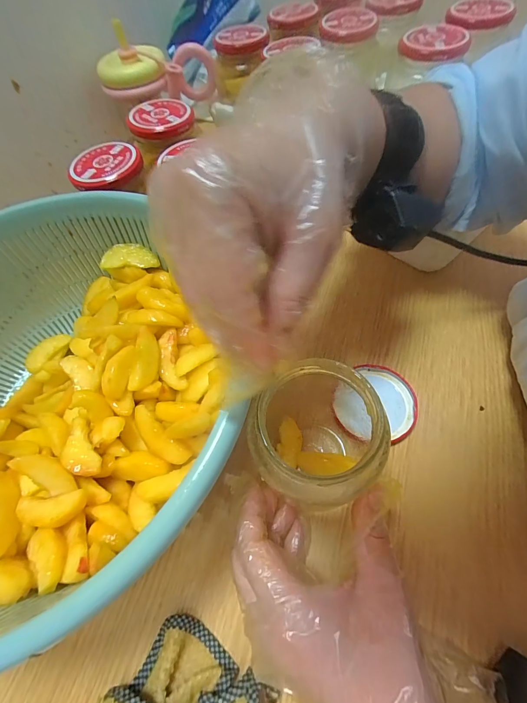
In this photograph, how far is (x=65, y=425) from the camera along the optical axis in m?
0.253

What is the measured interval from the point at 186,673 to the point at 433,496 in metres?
0.212

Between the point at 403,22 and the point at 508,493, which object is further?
the point at 403,22

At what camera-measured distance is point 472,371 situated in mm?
290

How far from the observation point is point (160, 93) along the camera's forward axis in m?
0.445

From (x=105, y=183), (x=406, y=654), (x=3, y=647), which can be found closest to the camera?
(x=3, y=647)

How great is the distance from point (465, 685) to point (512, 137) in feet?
1.059

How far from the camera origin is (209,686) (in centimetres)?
19.2

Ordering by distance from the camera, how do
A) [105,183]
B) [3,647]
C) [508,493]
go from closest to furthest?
[3,647] < [508,493] < [105,183]

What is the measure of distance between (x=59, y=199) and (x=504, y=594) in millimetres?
453

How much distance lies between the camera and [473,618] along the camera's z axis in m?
0.206

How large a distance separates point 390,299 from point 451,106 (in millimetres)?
162

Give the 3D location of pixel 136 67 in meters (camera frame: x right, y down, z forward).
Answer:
(-0.174, -0.388, 0.429)

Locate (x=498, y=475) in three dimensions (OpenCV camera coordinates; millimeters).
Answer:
(185, 98, 247)

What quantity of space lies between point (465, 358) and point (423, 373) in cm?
4.4

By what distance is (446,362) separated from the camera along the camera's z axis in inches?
11.66

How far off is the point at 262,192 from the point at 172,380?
0.597ft

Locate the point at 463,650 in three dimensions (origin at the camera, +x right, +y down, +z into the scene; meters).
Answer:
(0.127, 0.189, 0.198)

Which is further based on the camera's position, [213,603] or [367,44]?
[367,44]

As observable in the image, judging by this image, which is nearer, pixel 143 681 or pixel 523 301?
pixel 143 681

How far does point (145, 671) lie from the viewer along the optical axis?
0.207 m

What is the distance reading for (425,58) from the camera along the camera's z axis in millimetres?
326

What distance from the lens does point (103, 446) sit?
0.759 ft
